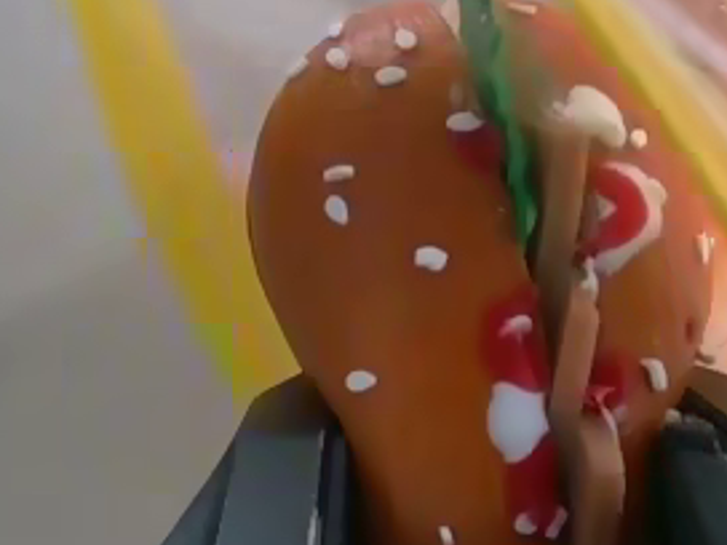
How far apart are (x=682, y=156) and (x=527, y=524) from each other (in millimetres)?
34

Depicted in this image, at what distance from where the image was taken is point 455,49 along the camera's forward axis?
0.271ft

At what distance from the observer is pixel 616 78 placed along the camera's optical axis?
84 mm

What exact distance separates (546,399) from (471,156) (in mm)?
19

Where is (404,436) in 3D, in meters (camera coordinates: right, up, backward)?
(0.003, -0.011, -0.070)

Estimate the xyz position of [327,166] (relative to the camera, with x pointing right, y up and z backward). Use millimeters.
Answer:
(-3, 8, -79)

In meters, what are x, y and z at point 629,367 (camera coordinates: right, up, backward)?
(0.019, -0.007, -0.073)

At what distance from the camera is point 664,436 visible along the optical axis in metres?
0.073

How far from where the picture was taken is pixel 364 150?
3.09 inches

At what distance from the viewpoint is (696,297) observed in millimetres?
79

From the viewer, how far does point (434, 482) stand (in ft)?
0.225

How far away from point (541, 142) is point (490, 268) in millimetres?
10

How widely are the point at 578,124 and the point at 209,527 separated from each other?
1.51 inches

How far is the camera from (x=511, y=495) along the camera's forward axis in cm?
6.8

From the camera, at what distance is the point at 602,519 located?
2.69 inches

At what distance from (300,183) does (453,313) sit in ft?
0.056

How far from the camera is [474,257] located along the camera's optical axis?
0.239 ft
